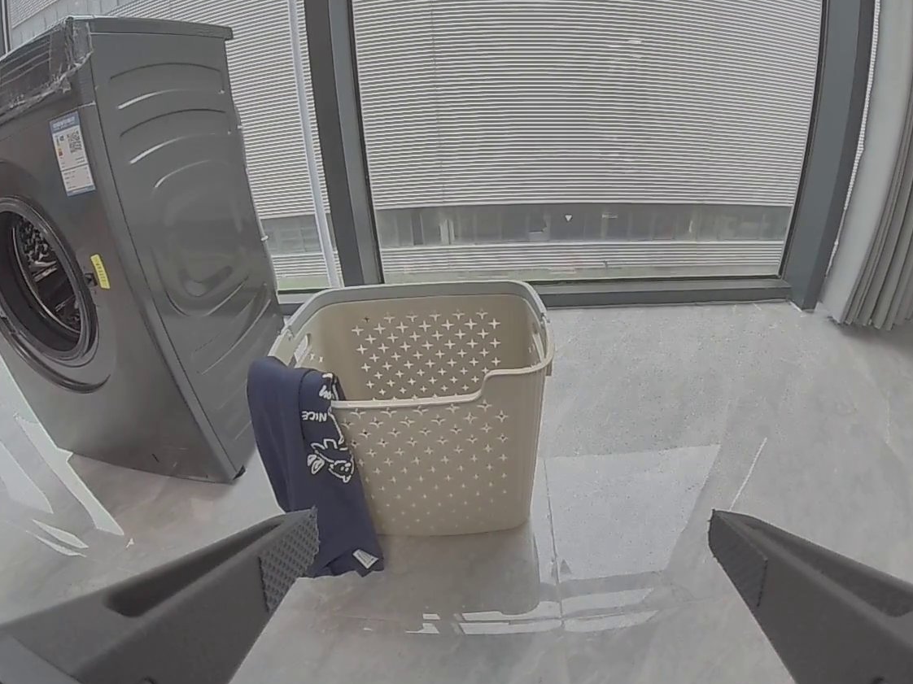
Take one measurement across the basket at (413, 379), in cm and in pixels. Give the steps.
Physical size ≈ 41.1 cm
Opposite edges: (409, 285), (421, 534)
Apparent size = √((421 - 409)² + (534 - 285)²) = 249 px
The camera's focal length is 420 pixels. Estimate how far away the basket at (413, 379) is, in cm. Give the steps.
Depth = focal length · physical size / apparent size = 420 · 41.1 / 249 = 69.3 cm
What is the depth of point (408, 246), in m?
1.333
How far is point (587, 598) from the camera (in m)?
0.546
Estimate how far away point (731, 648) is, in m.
0.446
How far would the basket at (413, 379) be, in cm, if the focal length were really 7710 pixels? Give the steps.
Depth = focal length · physical size / apparent size = 7710 · 41.1 / 249 = 1272.6 cm
